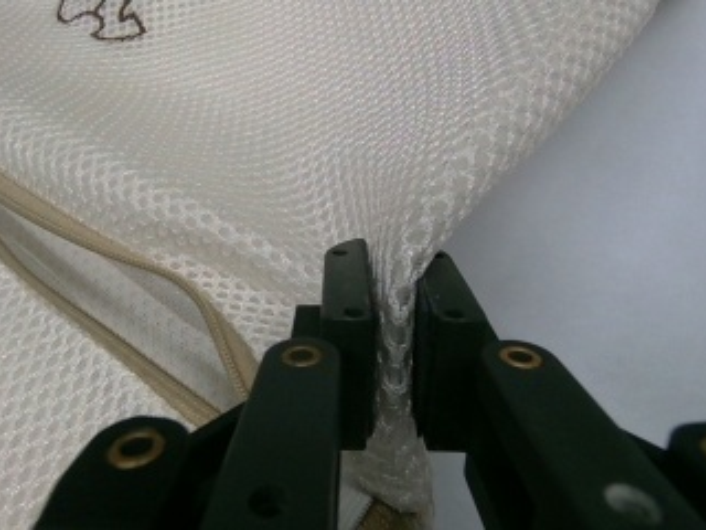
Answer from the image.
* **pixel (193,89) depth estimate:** 7 in.
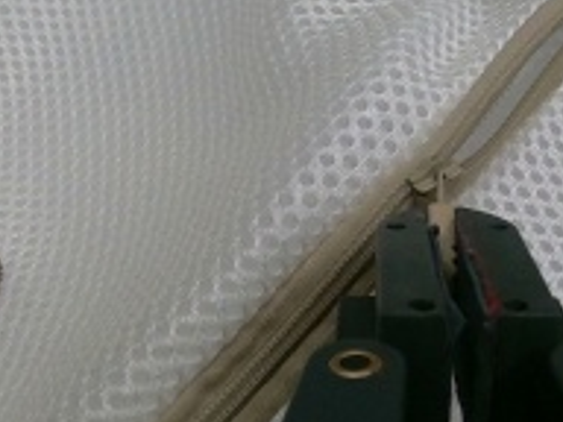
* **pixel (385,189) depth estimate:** 5 in.
